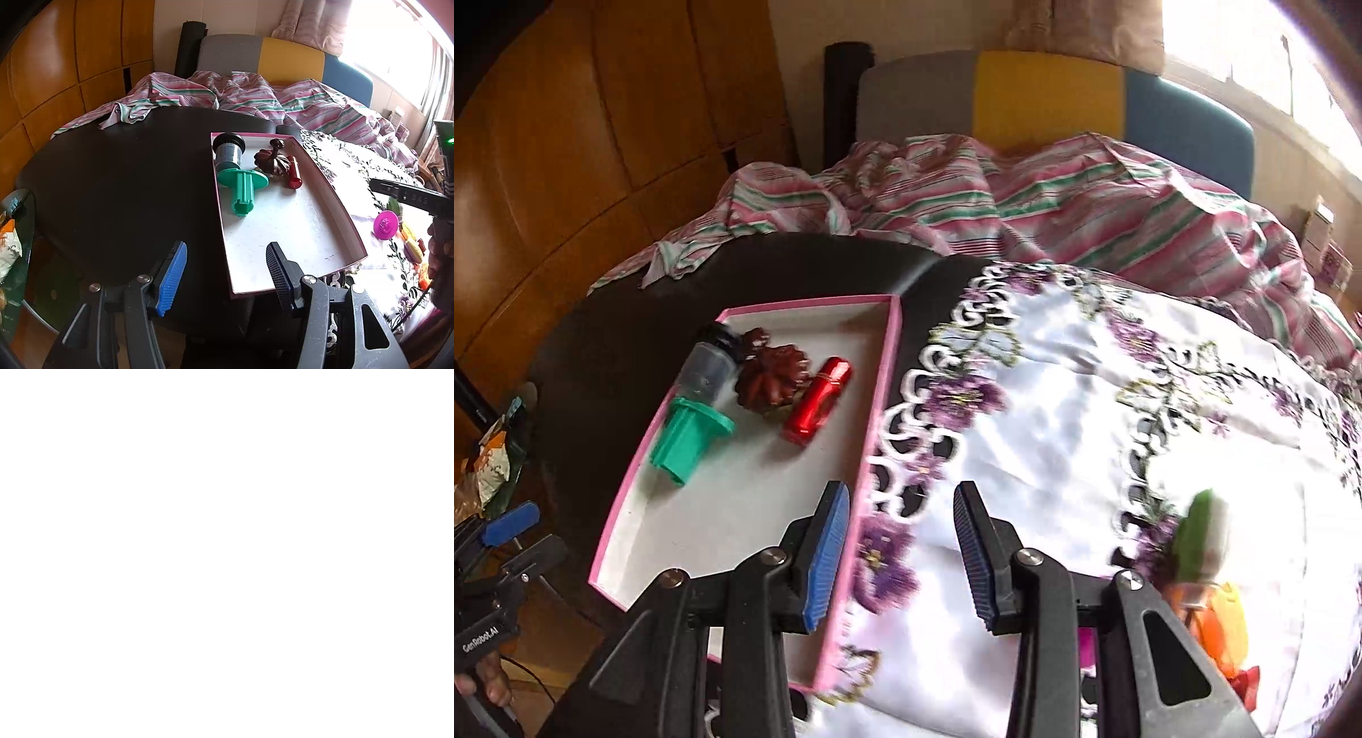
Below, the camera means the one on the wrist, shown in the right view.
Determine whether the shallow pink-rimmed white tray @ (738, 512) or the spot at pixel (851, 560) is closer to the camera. The spot at pixel (851, 560).
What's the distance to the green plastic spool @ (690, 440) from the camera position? 0.228 meters.
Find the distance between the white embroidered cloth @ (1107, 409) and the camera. 0.244 meters.
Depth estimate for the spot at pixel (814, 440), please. 0.246 meters.
